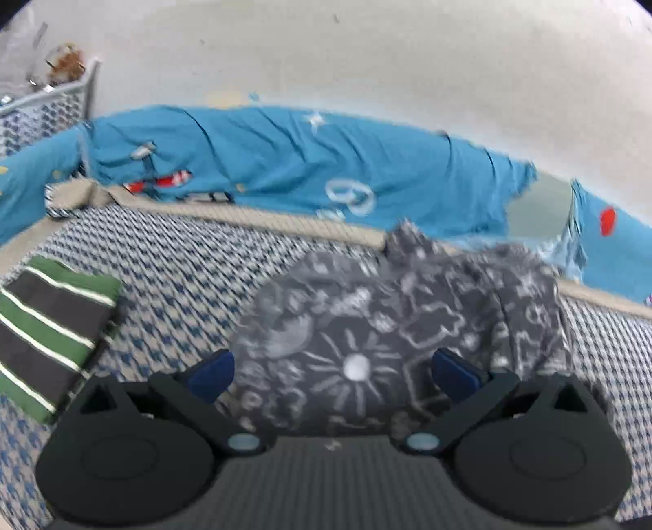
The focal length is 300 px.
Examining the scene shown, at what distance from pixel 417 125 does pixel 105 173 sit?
2.042 ft

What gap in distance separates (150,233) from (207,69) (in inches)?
13.56

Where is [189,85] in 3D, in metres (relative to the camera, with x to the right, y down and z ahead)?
(-0.290, -0.395, 0.469)

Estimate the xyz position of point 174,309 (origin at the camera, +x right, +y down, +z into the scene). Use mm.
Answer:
(-175, 31, 301)

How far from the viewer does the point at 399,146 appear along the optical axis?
1.349ft

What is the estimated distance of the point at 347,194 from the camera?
0.44 metres

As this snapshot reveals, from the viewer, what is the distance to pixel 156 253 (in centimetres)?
37.1

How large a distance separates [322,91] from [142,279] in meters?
0.41

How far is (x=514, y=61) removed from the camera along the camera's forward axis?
0.35 meters

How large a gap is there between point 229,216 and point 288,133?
0.16 m

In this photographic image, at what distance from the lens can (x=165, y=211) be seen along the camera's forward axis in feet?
1.48

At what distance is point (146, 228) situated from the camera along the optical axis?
0.41m

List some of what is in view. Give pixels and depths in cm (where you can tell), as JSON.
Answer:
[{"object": "houndstooth bed cover", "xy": [183, 265], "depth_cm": 35.4}, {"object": "striped garment", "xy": [49, 334]}]

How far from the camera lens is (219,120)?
0.43 m

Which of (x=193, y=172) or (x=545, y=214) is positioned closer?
(x=545, y=214)

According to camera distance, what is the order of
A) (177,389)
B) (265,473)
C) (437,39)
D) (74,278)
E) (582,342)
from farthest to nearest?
(437,39) → (582,342) → (74,278) → (177,389) → (265,473)

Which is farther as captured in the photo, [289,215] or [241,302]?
[289,215]

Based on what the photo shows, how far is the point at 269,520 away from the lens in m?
0.04
